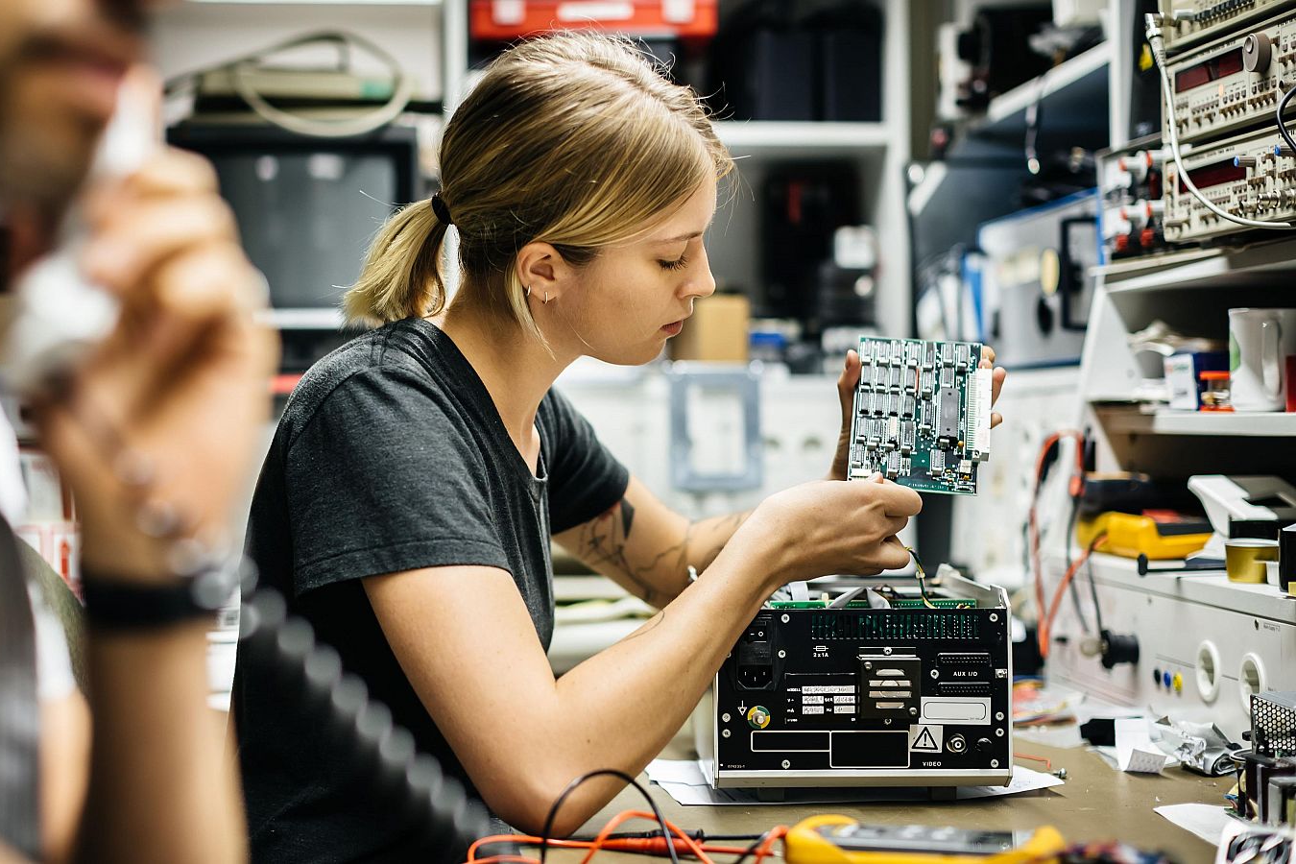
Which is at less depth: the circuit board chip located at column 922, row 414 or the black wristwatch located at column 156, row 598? black wristwatch
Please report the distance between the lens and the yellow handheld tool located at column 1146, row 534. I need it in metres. 1.50
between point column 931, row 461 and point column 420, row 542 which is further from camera point column 931, row 461
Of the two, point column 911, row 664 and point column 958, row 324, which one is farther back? point column 958, row 324
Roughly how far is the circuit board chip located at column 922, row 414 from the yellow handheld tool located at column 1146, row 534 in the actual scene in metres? 0.32
